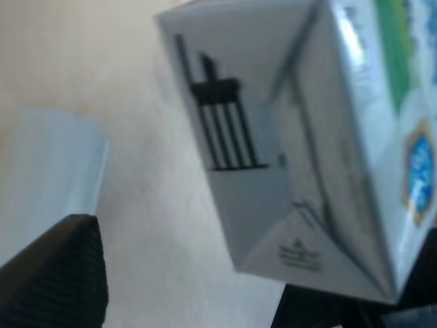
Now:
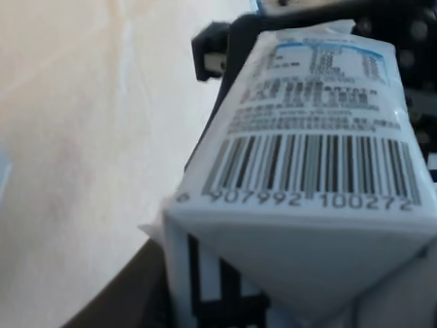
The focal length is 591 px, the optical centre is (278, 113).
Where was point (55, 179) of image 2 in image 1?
[142, 164]
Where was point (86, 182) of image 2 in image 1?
[169, 166]
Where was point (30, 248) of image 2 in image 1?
[127, 225]
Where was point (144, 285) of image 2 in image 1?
on the gripper
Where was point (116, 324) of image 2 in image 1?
on the gripper
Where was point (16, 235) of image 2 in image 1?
[114, 213]
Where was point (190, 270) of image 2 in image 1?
on the gripper
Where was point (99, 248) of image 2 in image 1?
[186, 227]
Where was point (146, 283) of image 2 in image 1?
on the gripper
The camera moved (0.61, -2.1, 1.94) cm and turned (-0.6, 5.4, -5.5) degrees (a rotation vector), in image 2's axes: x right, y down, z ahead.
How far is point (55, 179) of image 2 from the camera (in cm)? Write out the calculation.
Match in image 1: (142, 164)
Lens distortion: small
Corrected for the turn = (142, 164) rotated by (0.6, -5.4, 5.5) degrees = (78, 143)
Disparity in y = 143 − 179 = -36 px
Pixels from centre = 143 − 113 = 30 px
Depth = (focal length × move down − pixels from centre × move ahead) ÷ disparity = (591 × (-2.1) − 30 × 1.94) ÷ (-36) = (-1241.1 − 58.2) ÷ (-36) = -1299.3 ÷ (-36) = 36.1 cm
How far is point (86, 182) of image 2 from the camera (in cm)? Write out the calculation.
Match in image 1: (169, 166)
Lens distortion: small
Corrected for the turn = (169, 166) rotated by (0.6, -5.4, 5.5) degrees = (106, 147)
Disparity in y = 147 − 182 = -35 px
Pixels from centre = 147 − 113 = 34 px
Depth = (focal length × move down − pixels from centre × move ahead) ÷ disparity = (591 × (-2.1) − 34 × 1.94) ÷ (-35) = (-1241.1 − 65.96) ÷ (-35) = -1307.06 ÷ (-35) = 37.3 cm
